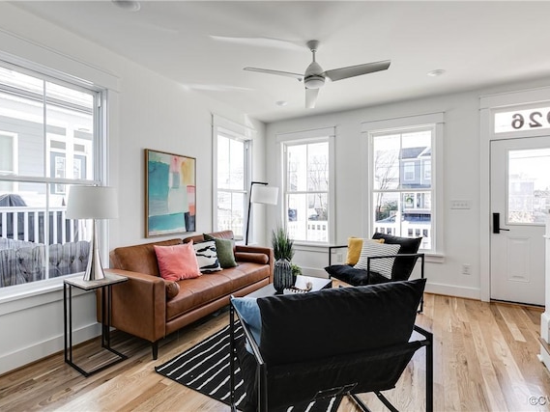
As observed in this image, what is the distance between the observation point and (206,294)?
272 cm

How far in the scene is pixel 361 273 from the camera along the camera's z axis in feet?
10.6

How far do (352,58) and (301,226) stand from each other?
9.39 ft

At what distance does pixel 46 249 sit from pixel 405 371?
3.00 meters

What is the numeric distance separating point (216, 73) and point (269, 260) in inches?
92.1

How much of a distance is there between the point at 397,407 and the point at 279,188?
3754 mm

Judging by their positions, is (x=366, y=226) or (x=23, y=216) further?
(x=366, y=226)

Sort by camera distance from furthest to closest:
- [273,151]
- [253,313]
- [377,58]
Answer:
[273,151], [377,58], [253,313]

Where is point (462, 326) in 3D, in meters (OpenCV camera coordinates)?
(1.88, 1.21, 2.94)

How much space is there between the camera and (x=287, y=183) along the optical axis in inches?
205

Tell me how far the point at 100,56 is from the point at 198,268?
2.21m

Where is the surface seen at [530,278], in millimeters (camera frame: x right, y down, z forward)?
(3020, 858, 3464)

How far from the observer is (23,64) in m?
2.29

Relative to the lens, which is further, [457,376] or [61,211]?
[61,211]

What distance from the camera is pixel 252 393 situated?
1285 millimetres

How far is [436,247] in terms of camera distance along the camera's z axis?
3.97 meters

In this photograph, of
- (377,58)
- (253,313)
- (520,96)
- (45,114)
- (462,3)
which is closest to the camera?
(253,313)

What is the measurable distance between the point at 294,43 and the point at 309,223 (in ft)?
9.82

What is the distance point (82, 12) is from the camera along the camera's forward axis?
2229 mm

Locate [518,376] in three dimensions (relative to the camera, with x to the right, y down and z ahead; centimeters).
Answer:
(172, 121, 207)

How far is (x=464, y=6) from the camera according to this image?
83.1 inches

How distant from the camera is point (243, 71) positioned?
3.21m

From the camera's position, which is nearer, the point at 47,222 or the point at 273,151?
the point at 47,222
